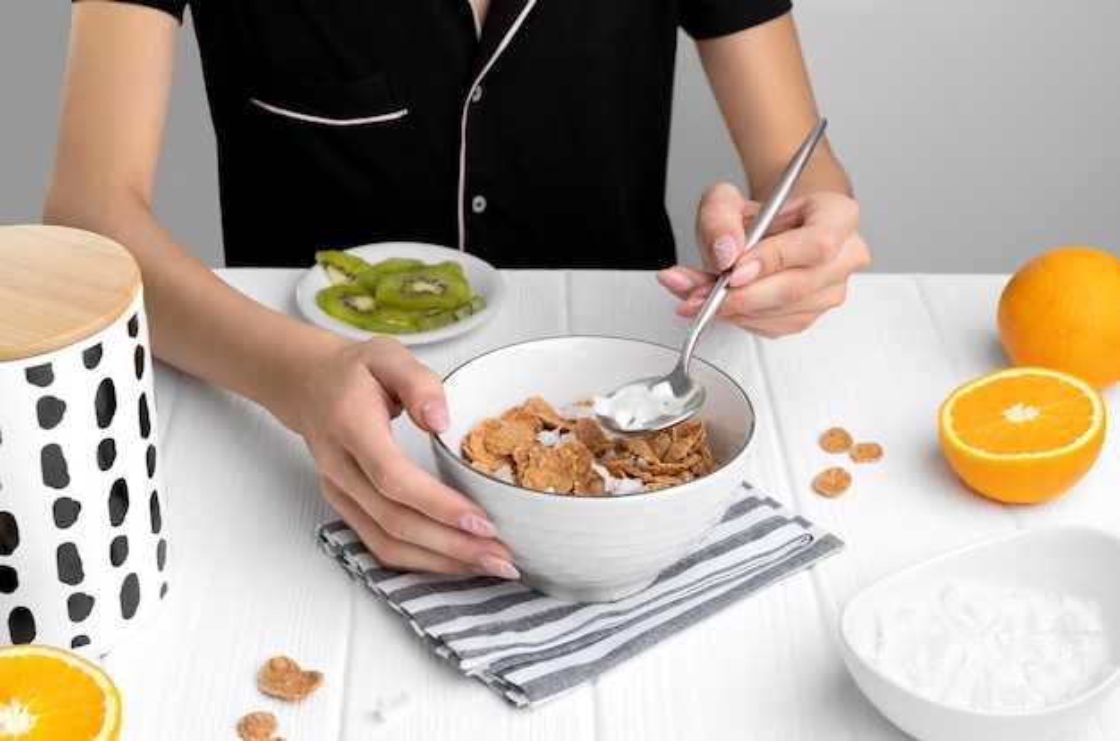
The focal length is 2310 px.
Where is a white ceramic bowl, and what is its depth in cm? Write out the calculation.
Position in the image: (593, 523)
Edge pixels: (446, 383), (704, 530)
Apparent size = √((704 - 446)² + (530 - 383)²) = 297 px
True size ≈ 13.7 cm
Distance from the camera = focal length × true size / apparent size = 2310 × 13.7 / 297 = 106.6 cm
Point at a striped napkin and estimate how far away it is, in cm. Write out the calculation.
Position in the image: (587, 632)
Edge pixels: (415, 629), (841, 546)
Apparent size = √((841 - 415)² + (629 - 546)²) = 434 px
True size ≈ 20.5 cm
Distance from the camera = focal length × true size / apparent size = 2310 × 20.5 / 434 = 109.1 cm
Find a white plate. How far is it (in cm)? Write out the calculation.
Position in the image: (414, 251)
Edge pixels: (296, 296), (505, 285)
Apparent size = √((505 - 296)² + (296 - 285)²) = 209 px
True size ≈ 12.7 cm
Distance from the camera = focal length × true size / apparent size = 2310 × 12.7 / 209 = 140.4 cm
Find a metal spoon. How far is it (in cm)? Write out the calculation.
Position in the image: (678, 376)
Edge pixels: (632, 430), (825, 122)
Apparent size = √((825 - 632)² + (430 - 122)²) = 363 px
True size ≈ 18.1 cm
Distance from the camera = focal length × true size / apparent size = 2310 × 18.1 / 363 = 115.2 cm
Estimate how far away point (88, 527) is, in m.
1.029
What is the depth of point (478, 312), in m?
1.357
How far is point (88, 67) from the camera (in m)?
1.417
